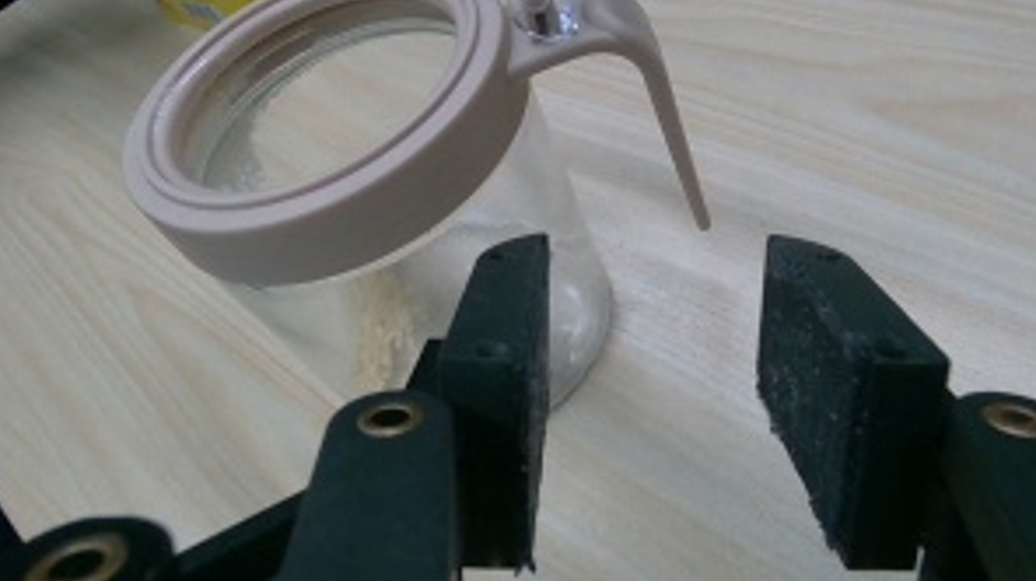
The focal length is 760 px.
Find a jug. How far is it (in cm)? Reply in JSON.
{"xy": [337, 204], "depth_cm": 12.3}
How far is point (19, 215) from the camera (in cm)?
31.5
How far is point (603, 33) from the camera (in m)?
0.141
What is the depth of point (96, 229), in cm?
29.4
